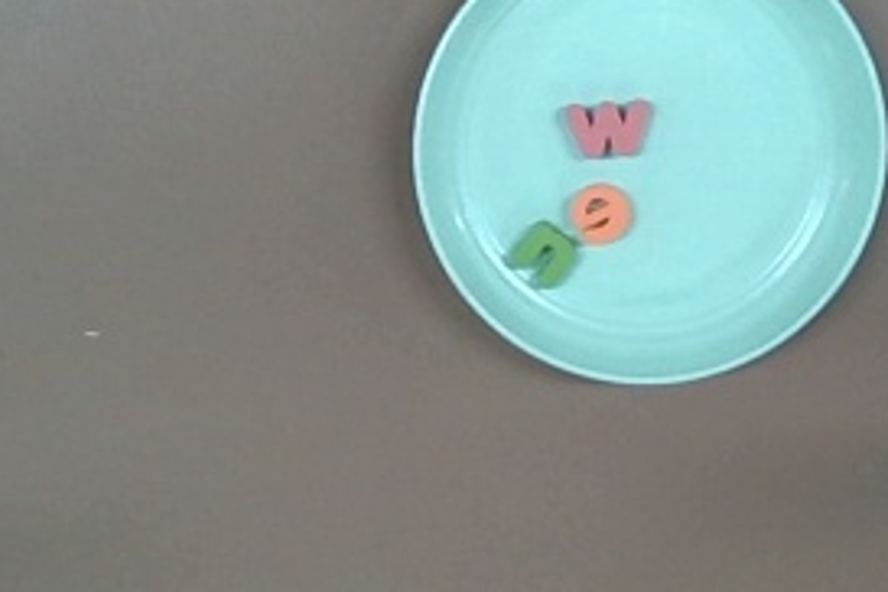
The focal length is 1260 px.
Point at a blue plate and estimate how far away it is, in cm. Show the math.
Position in the image: (753, 180)
Edge pixels: (414, 148), (886, 148)
Size in pixels = 886 - 414 = 472 px
Real size ~ 19.8 cm
Distance = focal length * real size / size in pixels = 1260 * 19.8 / 472 = 52.9 cm
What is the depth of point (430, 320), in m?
0.572
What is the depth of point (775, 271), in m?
0.555
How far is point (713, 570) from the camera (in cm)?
59.4
